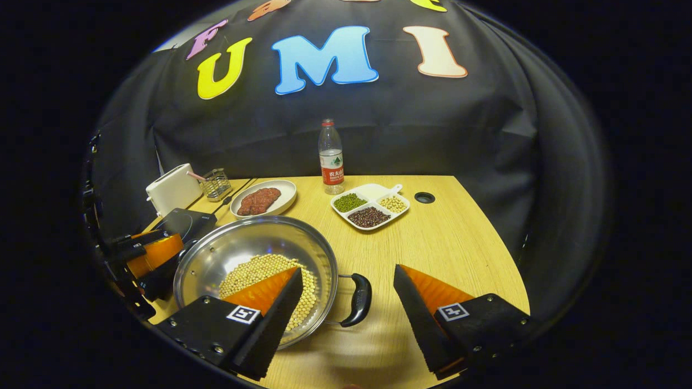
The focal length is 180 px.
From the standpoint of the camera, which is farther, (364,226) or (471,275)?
(364,226)

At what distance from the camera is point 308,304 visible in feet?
0.626

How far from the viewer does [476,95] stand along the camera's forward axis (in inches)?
13.83

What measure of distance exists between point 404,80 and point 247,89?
551 millimetres

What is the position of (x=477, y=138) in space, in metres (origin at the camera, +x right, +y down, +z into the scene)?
(0.418, -0.204, 0.426)

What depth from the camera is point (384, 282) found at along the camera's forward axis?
9.24 inches

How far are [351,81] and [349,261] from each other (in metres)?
0.546

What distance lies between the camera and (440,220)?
13.51 inches

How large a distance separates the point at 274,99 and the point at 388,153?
446 mm

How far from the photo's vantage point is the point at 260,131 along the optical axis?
0.564 meters

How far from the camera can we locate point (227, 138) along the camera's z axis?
1.934 feet

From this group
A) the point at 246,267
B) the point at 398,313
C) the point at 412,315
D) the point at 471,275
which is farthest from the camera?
the point at 246,267

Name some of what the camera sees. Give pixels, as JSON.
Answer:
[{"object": "cooktop", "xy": [183, 221]}]

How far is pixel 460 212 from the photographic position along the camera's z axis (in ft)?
1.165

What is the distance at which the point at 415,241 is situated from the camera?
30.2cm

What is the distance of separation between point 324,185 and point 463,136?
18.29 inches

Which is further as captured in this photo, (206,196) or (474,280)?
(206,196)

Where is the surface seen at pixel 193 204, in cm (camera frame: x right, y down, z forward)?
(-59.2, 3.9, 50.4)
